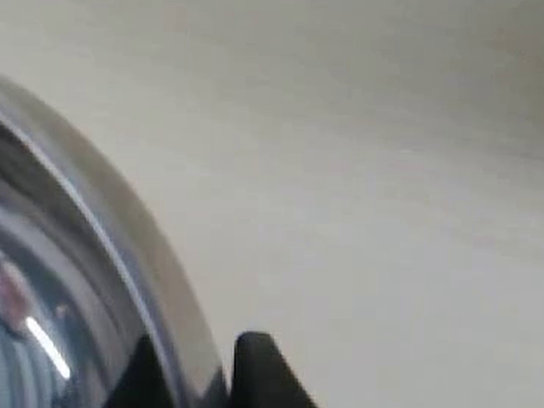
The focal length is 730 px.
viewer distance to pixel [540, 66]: 157 mm
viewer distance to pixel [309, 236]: 161 mm
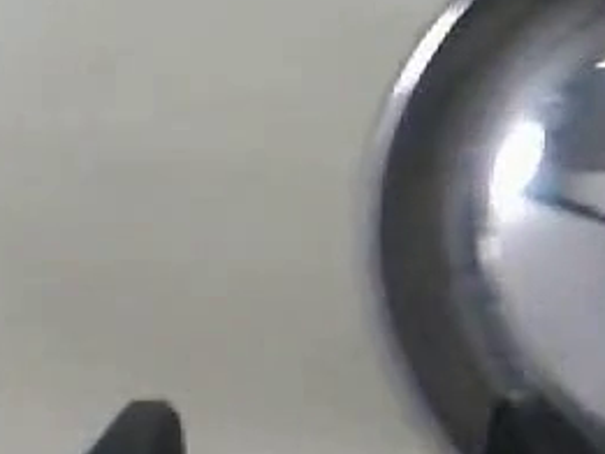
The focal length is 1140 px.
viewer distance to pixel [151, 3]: 324 mm
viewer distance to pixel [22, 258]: 315 mm
